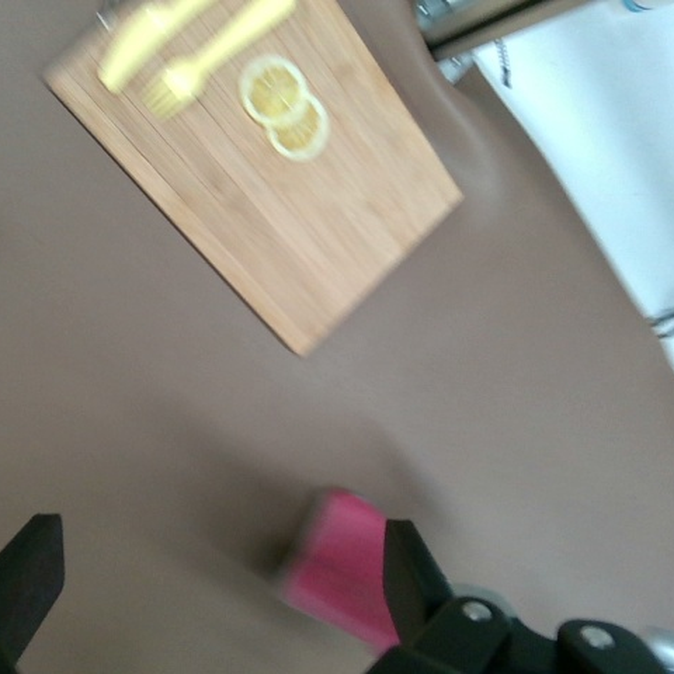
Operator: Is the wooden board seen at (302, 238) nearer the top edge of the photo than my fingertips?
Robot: Yes
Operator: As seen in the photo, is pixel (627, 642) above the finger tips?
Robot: No
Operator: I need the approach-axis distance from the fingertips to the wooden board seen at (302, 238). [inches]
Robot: 14.6 in
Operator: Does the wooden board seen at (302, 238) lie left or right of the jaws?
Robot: Right
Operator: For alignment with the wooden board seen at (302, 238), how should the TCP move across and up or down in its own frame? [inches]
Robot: 2.0 in to the right, 5.2 in up
